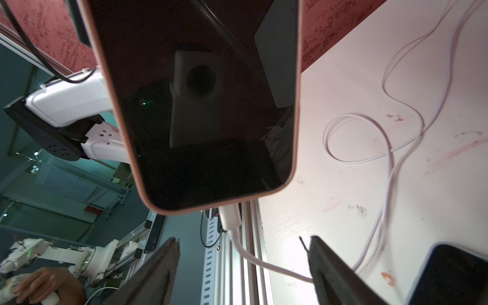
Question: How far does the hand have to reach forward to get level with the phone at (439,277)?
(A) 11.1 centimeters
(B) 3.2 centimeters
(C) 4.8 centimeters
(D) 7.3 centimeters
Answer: B

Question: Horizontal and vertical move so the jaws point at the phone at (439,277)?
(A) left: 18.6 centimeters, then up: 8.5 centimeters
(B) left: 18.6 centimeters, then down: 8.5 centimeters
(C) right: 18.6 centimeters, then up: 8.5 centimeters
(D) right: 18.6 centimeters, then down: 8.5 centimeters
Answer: D

